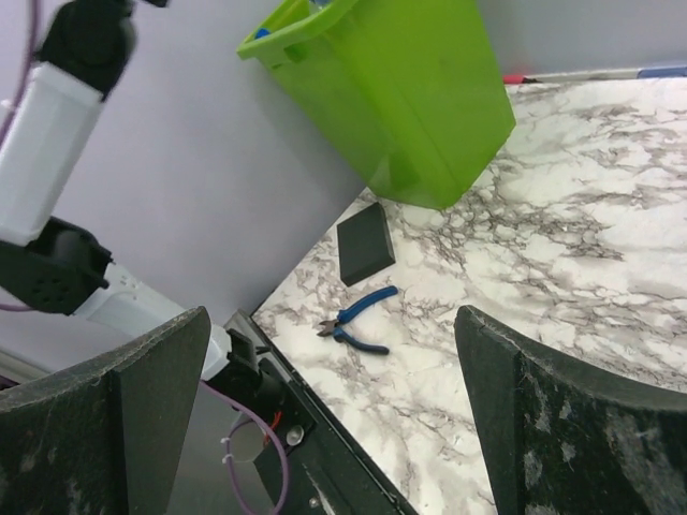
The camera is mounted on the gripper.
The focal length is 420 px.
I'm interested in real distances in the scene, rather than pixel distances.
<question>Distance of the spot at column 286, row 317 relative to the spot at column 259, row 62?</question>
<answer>48.1 cm</answer>
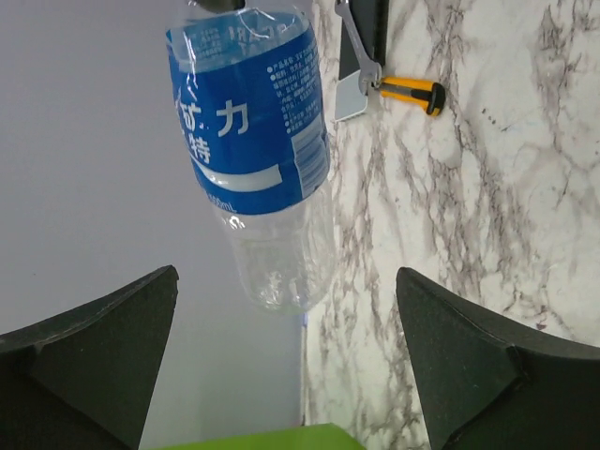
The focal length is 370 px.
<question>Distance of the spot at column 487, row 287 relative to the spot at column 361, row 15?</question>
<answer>45.1 cm</answer>
